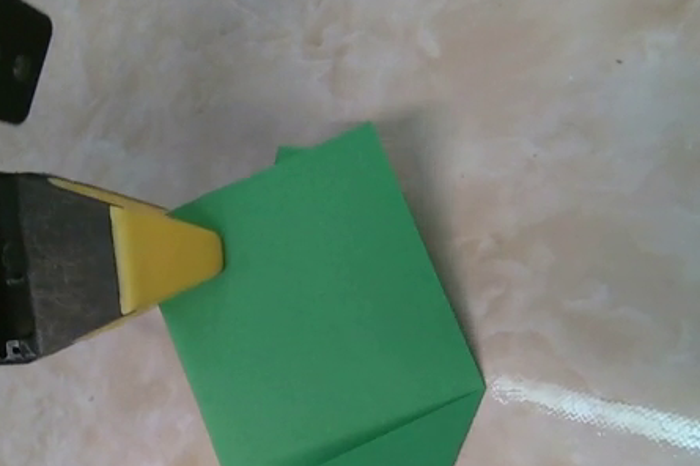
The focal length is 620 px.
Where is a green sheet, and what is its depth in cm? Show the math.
Location: (334, 375)
Edges: (220, 462), (469, 355)
Span in pixels = √((469 − 220)² + (462 − 355)²) = 271 px
True span ≈ 9.3 cm
Distance = focal length × true span ÷ span in pixels = 620 × 9.3 ÷ 271 = 21.3 cm
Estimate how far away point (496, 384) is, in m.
0.20
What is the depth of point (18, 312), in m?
0.20
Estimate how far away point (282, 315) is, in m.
0.21
